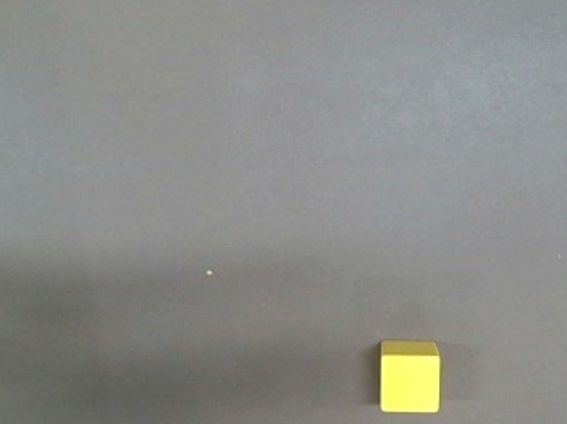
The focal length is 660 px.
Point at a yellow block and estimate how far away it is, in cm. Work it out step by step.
Location: (407, 361)
Endpoints: (410, 341), (410, 411)
Apparent size = 411 - 341 = 70 px
Real size ≈ 6.0 cm
Depth = focal length · real size / apparent size = 660 · 6.0 / 70 = 56.6 cm
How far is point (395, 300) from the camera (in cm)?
59.6
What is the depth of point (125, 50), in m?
0.573
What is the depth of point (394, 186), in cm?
58.3
